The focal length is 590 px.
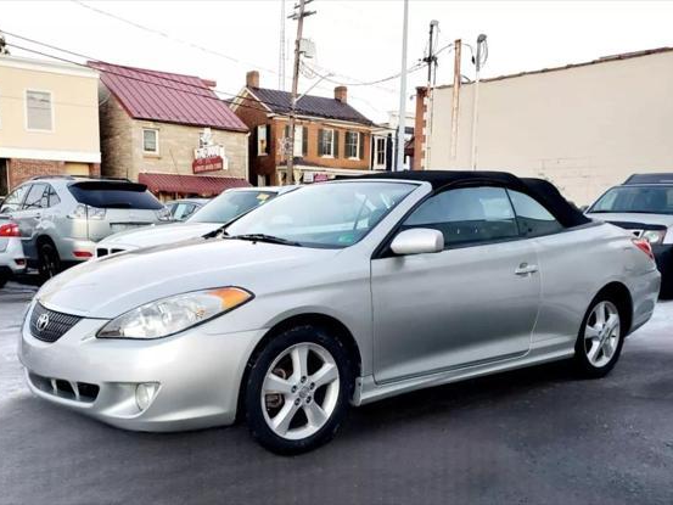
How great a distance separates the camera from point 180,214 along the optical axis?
44.6ft

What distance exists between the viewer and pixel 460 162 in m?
21.6

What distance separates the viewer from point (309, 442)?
3.16m

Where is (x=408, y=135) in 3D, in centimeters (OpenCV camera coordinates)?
(555, -904, 4594)

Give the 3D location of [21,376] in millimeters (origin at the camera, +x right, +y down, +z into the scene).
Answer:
(-2409, 948, 4523)

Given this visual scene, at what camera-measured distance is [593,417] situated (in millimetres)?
3831

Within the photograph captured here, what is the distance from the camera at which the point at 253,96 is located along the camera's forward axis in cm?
3666

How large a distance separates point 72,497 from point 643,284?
4.43 meters

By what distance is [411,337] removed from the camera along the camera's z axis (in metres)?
3.49

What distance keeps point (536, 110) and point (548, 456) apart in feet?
59.0

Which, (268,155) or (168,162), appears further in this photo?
(268,155)

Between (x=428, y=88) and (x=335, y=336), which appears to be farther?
(x=428, y=88)

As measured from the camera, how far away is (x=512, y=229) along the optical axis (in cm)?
418

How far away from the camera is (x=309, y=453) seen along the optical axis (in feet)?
10.5

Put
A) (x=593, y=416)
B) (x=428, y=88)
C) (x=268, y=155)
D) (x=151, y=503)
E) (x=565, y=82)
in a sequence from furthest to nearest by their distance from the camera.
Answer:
(x=268, y=155)
(x=428, y=88)
(x=565, y=82)
(x=593, y=416)
(x=151, y=503)

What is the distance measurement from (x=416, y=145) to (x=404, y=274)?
2005 cm

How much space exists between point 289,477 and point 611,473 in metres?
1.65

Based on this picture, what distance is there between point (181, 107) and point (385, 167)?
50.5 feet

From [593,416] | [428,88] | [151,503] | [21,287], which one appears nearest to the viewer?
[151,503]

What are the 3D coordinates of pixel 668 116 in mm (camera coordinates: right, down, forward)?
(9359, -3841, 16767)

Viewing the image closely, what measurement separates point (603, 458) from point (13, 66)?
26177mm

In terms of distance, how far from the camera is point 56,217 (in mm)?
8542

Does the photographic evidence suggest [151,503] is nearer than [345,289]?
Yes
